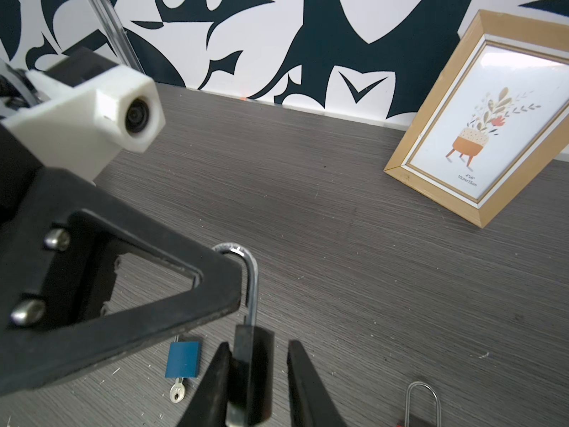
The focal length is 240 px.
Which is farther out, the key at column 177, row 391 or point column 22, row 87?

the key at column 177, row 391

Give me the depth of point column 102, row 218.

around 8.2cm

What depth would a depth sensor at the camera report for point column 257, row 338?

around 8.5cm

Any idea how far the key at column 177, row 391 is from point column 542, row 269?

around 44.6cm

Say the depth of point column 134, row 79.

around 11.8cm

